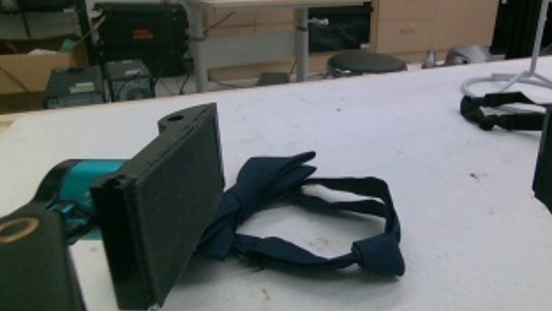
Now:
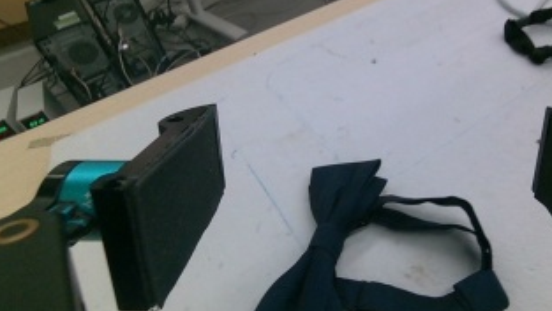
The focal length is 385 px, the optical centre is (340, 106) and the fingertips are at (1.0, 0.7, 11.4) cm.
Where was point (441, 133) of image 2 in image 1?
[382, 157]
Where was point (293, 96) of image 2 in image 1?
[257, 118]
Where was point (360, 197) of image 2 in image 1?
[283, 174]
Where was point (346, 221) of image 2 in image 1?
[261, 190]
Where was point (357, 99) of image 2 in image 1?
[313, 128]
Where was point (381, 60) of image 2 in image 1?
[346, 110]
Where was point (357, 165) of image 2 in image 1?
[291, 156]
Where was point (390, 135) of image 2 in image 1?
[334, 152]
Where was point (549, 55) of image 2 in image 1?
[496, 123]
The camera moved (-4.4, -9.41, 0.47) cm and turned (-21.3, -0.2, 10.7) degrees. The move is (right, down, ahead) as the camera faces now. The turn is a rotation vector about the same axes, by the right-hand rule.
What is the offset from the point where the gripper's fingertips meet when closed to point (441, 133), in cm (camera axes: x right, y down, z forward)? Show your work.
Match in image 1: (382, 157)
Lens distortion: small
With the camera's turn undone = (382, 157) rotated by (21.3, 0.2, -10.7) degrees = (380, 3)
Parallax in y = 3 - 133 = -130 px
Pixels from centre = 3 - 106 = -103 px
Depth = (focal length × move down - pixels from centre × move ahead) / parallax = (385 × (-9.41) - (-103) × 0.47) / (-130) = (-3622.85 - (-48.41)) / (-130) = -3574.44 / (-130) = 27.5 cm
Right of the camera = (x - centre x) × depth / focal length = (441 - 340) × 27.5 / 385 = 7.2 cm
Down from the camera = (y - centre y) × depth / focal length = (133 - 106) × 27.5 / 385 = 1.9 cm
Offset = (right, down, depth) - fingertips = (7.2, 1.9, 27.5) - (1.0, 0.7, 11.4) = (6.2, 1.2, 16.1) cm
Is that point where the fingertips would close? no
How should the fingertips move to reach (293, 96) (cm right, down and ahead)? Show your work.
Match in image 1: (257, 118)
Lens distortion: small
With the camera's turn undone = (257, 118) rotated by (21.3, 0.2, -10.7) degrees = (244, -13)
Parallax in y = -13 - 96 = -109 px
Pixels from centre = -13 - 106 = -119 px
Depth = (focal length × move down - pixels from centre × move ahead) / parallax = (385 × (-9.41) - (-119) × 0.47) / (-109) = (-3622.85 - (-55.93)) / (-109) = -3566.92 / (-109) = 32.7 cm
Right of the camera = (x - centre x) × depth / focal length = (293 - 340) × 32.7 / 385 = -4.0 cm
Down from the camera = (y - centre y) × depth / focal length = (96 - 106) × 32.7 / 385 = -0.8 cm
Offset = (right, down, depth) - fingertips = (-4.0, -0.8, 32.7) - (1.0, 0.7, 11.4) = (-5.0, -1.5, 21.3) cm
Is that point where the fingertips would close? no
